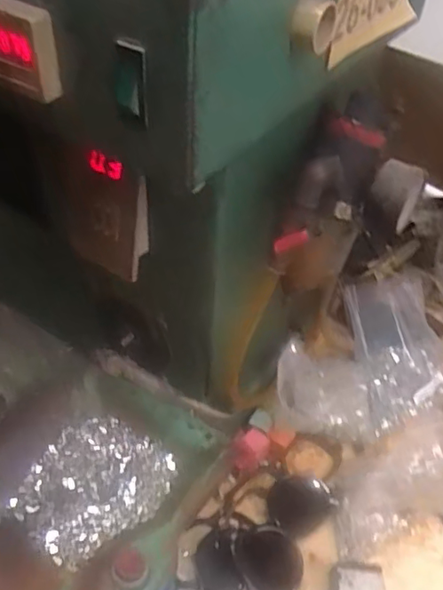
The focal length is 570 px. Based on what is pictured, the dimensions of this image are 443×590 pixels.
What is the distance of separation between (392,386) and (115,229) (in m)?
0.317

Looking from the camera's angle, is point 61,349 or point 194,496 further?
point 61,349

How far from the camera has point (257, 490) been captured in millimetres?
480

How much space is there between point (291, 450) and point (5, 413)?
0.812 feet

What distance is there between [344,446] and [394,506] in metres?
0.076

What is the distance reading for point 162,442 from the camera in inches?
17.26

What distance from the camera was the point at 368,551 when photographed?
447 mm

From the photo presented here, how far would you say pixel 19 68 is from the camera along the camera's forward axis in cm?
25.0

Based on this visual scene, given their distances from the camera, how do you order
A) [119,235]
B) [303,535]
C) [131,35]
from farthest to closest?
[303,535], [119,235], [131,35]

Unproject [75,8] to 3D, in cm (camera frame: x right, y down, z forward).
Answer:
(-5.7, -11.0, 22.7)

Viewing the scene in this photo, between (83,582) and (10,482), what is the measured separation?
9.4cm

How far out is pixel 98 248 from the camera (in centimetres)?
37.1

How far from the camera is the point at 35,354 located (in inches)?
20.48

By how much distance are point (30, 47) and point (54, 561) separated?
0.309 metres

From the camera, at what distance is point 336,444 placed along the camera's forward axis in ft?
1.700

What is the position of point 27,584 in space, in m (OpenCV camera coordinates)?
(-0.125, 0.186, 0.359)

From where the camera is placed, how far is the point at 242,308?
394 mm

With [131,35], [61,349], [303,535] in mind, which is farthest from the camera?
[61,349]

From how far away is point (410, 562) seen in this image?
448mm

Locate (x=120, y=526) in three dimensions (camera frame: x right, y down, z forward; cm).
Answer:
(-7.0, 15.9, 38.7)

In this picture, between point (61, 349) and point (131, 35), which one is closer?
point (131, 35)

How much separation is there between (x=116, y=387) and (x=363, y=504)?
0.726 ft

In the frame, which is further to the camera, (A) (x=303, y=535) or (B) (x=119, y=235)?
(A) (x=303, y=535)
